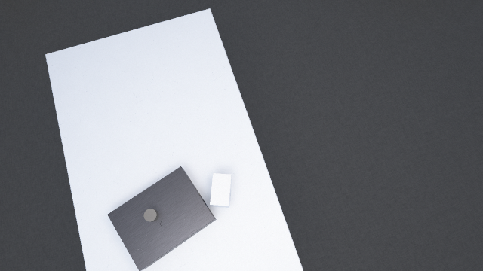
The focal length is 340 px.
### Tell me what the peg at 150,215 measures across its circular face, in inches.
1.2

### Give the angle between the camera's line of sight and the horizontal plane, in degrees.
74

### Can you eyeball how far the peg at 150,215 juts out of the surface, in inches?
1.0

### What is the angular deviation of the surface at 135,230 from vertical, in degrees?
90

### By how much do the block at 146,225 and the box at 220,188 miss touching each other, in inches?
0.3

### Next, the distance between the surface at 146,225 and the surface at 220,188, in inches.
7.9

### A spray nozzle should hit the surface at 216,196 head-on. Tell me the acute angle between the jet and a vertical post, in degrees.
0

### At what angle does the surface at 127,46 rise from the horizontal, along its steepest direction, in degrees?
0

